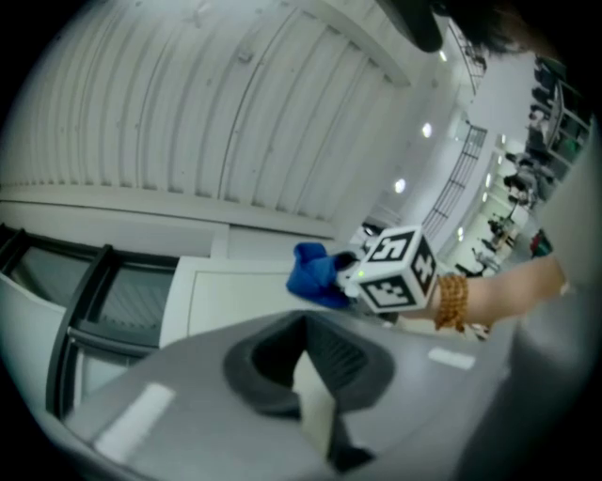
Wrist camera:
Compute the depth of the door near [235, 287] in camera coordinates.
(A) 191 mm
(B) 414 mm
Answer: A
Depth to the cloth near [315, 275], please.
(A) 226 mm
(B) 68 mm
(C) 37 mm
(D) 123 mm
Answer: A
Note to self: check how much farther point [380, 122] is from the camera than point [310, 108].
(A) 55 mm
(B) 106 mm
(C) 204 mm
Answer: C
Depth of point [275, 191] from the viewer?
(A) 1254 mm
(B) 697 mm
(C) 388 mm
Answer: A
